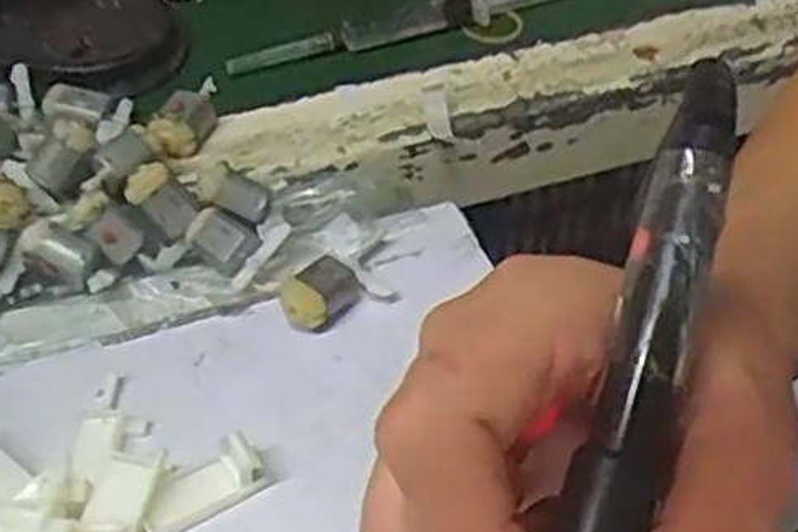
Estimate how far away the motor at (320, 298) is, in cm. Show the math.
Endpoints: (286, 317), (355, 273)
True size ≈ 3.0 cm
Size in the image = √((355 − 286)² + (317 − 273)²) = 82 px
Focal length ≈ 1020 px
Distance = focal length × true size / size in the image = 1020 × 3.0 / 82 = 37.3 cm
